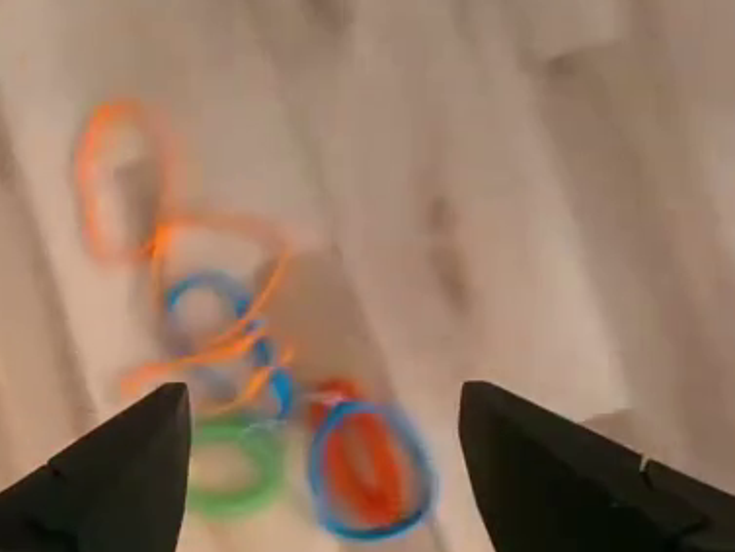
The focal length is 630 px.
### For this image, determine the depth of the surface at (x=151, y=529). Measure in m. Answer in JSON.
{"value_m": 0.078}

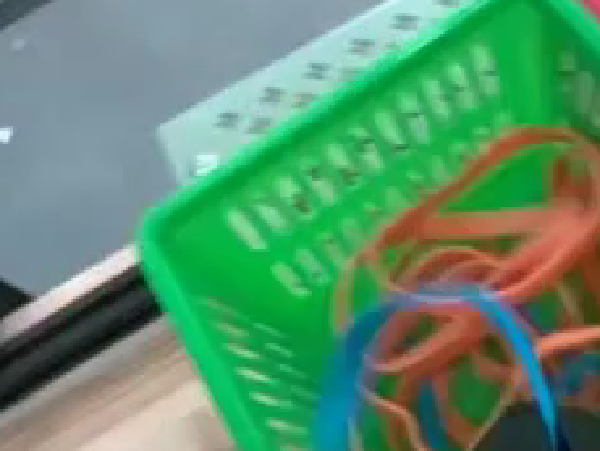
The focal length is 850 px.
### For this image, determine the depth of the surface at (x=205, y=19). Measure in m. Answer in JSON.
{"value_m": 1.841}

